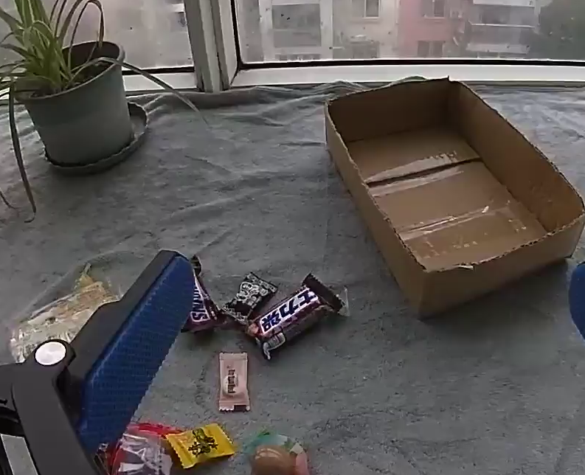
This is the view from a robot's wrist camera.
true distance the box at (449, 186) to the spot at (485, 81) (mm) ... 236
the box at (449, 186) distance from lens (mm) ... 444
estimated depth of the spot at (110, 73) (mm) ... 463
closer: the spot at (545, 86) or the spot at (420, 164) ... spot at (420, 164)
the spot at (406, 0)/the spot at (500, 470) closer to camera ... spot at (500, 470)
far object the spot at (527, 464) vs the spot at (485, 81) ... spot at (485, 81)
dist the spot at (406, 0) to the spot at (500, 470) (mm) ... 561
